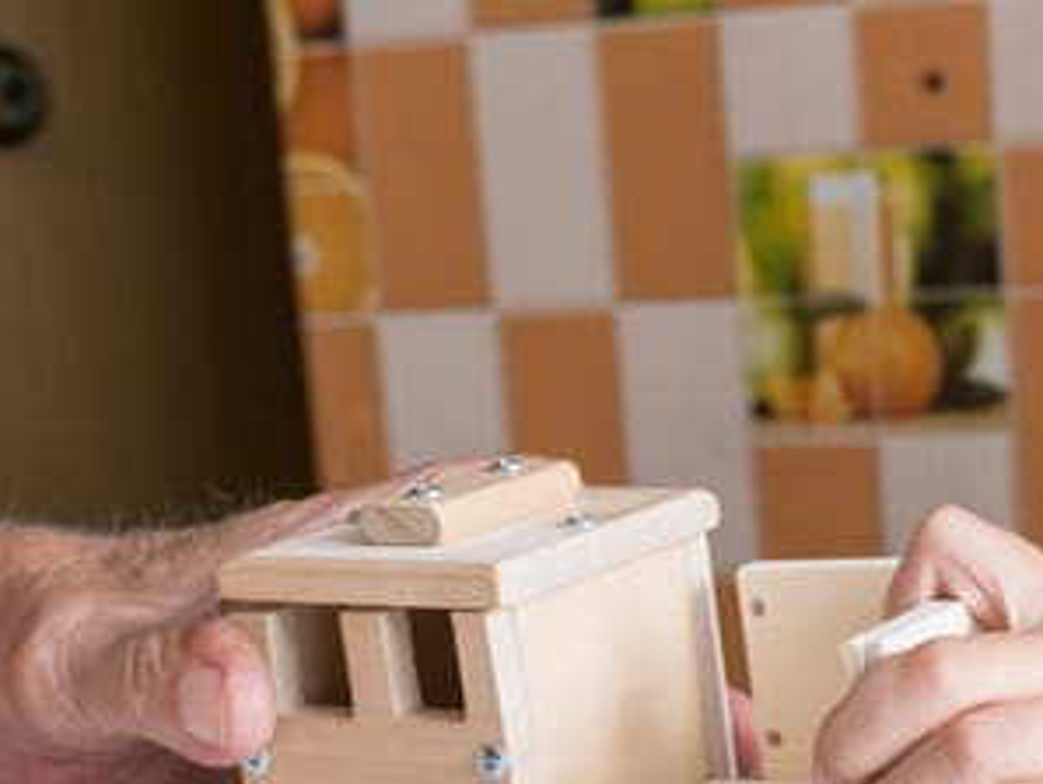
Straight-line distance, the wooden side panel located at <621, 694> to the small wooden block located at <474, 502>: 52 mm.
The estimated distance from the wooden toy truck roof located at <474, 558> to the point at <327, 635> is 53 mm.
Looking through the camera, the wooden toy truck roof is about 816 mm away.
